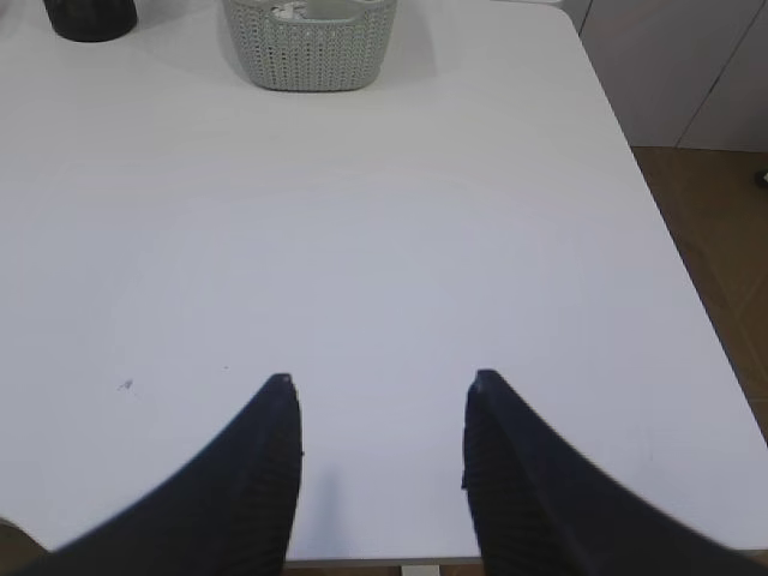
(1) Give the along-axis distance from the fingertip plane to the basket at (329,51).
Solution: 17.1 inches
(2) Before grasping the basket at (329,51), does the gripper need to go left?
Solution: yep
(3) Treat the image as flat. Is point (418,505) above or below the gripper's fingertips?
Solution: below
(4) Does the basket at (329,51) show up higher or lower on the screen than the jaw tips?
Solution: higher
